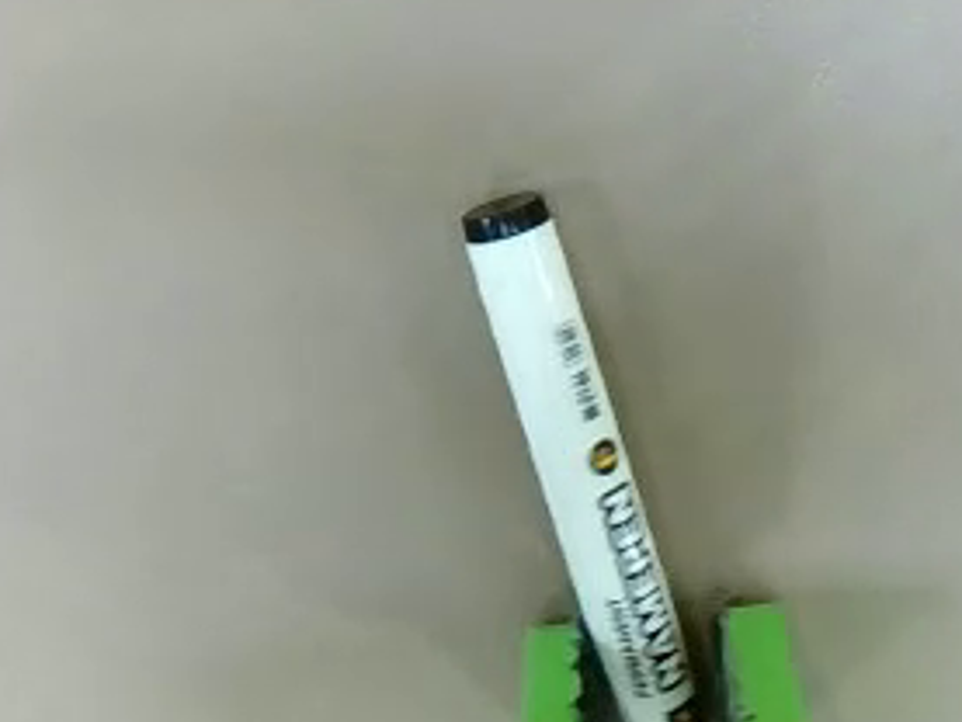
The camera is 5.3 inches above the table.
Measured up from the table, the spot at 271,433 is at 0.0 inches.
